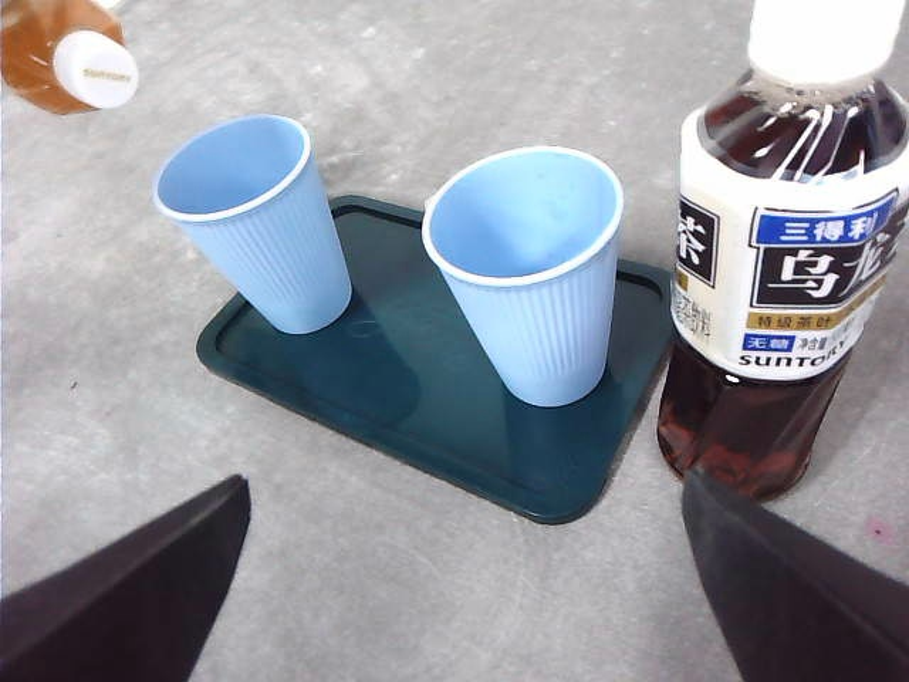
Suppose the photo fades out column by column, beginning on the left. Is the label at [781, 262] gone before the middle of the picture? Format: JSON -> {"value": "no"}
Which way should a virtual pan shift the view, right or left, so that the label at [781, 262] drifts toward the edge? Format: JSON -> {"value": "left"}
